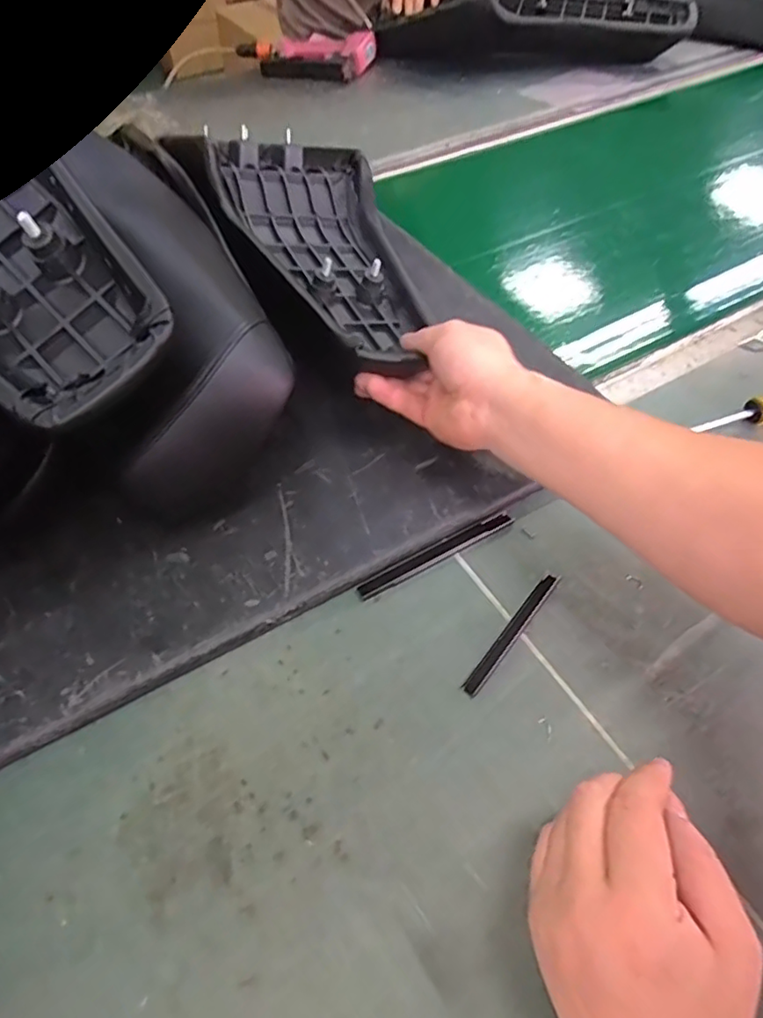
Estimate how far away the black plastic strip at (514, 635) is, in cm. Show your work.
Edge pixels: (552, 575), (466, 694)
Physical size across the line of sight: about 10.3 cm
Size in pixels = sqrt((552 - 466)^2 + (694 - 575)^2) = 147 px
Focal length: about 600 px
Distance from the camera = focal length * physical size / size in pixels = 600 * 10.3 / 147 = 42.0 cm
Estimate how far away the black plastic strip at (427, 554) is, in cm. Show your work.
Edge pixels: (358, 594), (508, 515)
Physical size across the line of sight: about 13.1 cm
Size in pixels = sqrt((508 - 358)^2 + (594 - 515)^2) = 170 px
Distance from the camera = focal length * physical size / size in pixels = 600 * 13.1 / 170 = 46.2 cm
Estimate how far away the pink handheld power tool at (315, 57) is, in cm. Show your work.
Edge pixels: (236, 55), (377, 45)
Physical size across the line of sight: about 27.2 cm
Size in pixels = sqrt((377 - 236)^2 + (55 - 45)^2) = 141 px
Distance from the camera = focal length * physical size / size in pixels = 600 * 27.2 / 141 = 115.7 cm
